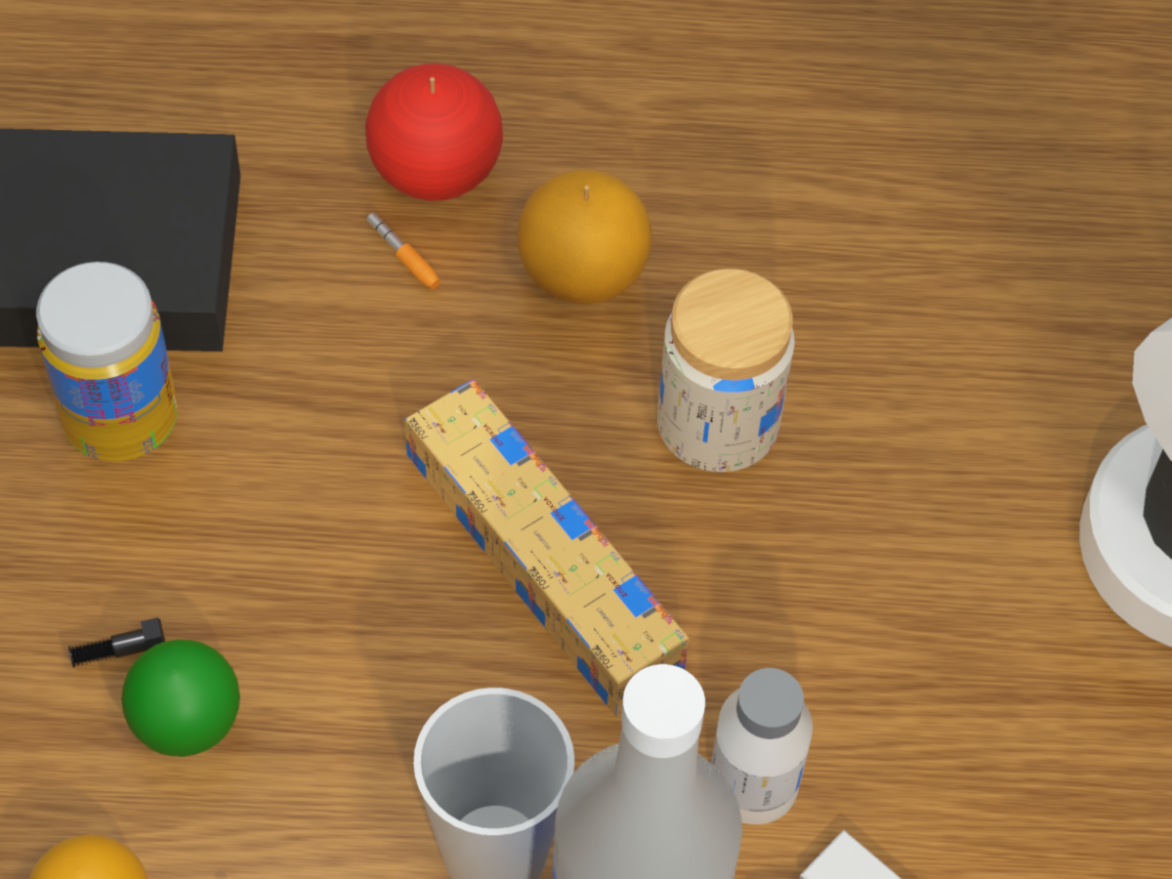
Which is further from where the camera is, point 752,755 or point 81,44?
point 81,44

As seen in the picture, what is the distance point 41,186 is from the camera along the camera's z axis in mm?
1368

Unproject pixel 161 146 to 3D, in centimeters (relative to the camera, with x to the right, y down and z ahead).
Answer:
(-23.3, -16.1, 138.4)

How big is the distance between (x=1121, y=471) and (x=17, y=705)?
0.571m

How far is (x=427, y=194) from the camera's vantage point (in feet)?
4.551

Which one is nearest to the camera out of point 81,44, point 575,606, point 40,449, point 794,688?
point 794,688

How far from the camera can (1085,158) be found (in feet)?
4.747

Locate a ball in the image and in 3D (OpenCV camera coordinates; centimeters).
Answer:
(181, 697), at (-19.2, 12.2, 119.4)

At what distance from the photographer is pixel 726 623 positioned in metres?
1.283

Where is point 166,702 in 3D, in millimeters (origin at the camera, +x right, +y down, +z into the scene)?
(-198, 125, 1193)

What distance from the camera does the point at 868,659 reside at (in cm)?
127.4

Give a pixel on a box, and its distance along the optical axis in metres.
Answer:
[542,542], 1.261 metres

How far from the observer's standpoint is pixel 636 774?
0.953 metres

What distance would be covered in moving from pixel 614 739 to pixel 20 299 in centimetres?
39.2

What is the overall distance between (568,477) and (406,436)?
0.289ft

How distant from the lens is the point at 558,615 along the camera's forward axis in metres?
1.248

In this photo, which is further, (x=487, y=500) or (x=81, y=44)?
(x=81, y=44)

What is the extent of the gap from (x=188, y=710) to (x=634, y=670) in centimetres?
21.5

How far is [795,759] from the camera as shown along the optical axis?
1.172 meters
